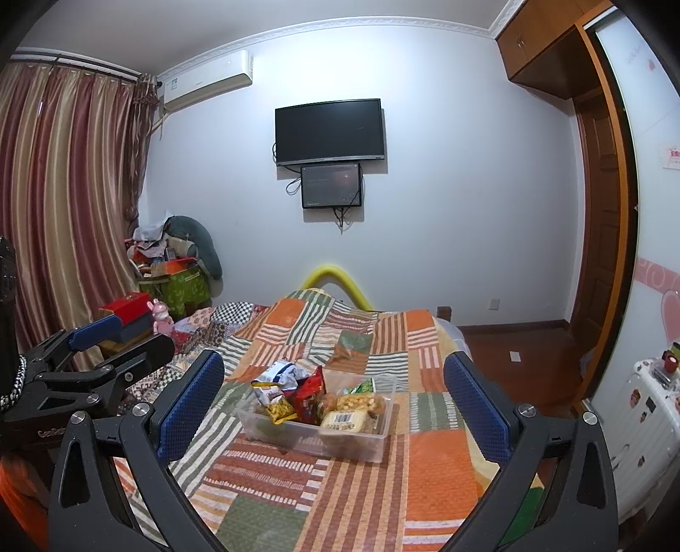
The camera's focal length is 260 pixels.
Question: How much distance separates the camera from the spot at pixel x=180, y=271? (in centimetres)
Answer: 165.0

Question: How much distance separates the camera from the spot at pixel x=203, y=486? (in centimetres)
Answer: 28.9

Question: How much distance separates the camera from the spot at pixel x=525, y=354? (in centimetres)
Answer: 143.4

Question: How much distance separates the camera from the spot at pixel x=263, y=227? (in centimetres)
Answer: 183.8

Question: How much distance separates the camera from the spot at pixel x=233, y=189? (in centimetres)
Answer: 179.0

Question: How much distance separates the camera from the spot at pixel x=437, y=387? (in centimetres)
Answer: 52.6

